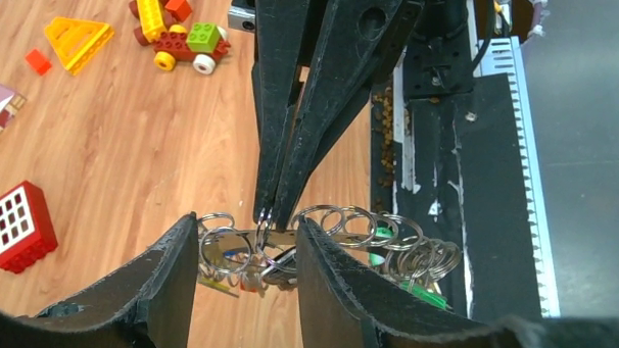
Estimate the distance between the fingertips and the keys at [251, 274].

That's about 3.8 centimeters.

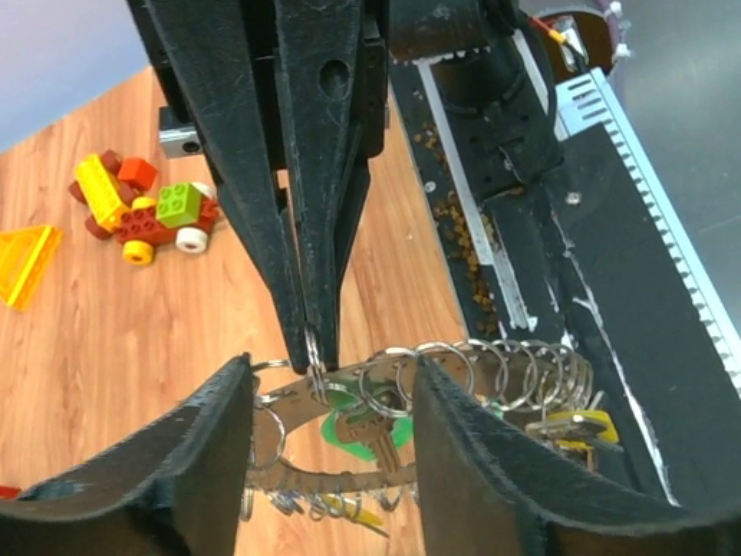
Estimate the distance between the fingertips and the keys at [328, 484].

That's about 4.4 centimeters.

